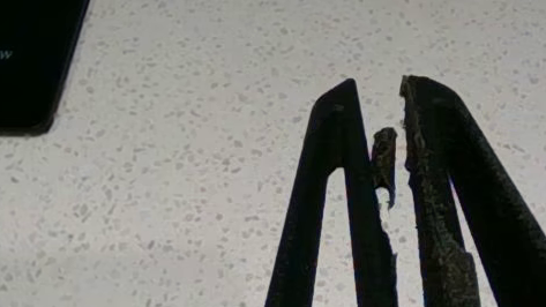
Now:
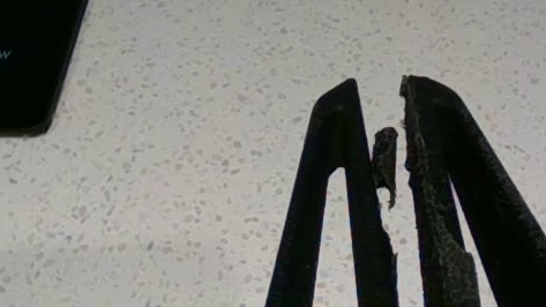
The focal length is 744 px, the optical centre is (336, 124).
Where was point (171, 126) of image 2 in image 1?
[172, 125]
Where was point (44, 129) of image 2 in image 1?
[45, 129]
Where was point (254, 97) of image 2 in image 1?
[255, 97]
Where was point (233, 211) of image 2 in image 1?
[234, 210]
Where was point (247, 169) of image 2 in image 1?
[248, 168]
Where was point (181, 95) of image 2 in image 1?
[182, 94]
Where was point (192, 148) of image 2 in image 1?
[192, 147]
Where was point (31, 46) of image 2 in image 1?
[33, 46]
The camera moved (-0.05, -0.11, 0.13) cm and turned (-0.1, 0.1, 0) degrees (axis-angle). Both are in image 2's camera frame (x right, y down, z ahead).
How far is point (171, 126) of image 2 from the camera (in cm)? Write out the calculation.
In image 1: (172, 125)
Lens distortion: small
Without the rotation = (172, 125) rotated by (0.1, -0.1, 0) degrees = (171, 124)
Shift in y = 124 - 126 = -2 px, too small to triangulate
Depth ≈ 32.5 cm
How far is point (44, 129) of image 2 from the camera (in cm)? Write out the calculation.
In image 1: (45, 129)
Lens distortion: small
Without the rotation = (45, 129) rotated by (0.1, -0.1, 0) degrees = (44, 128)
Shift in y = 128 - 129 = -1 px, too small to triangulate
Depth ≈ 32.4 cm
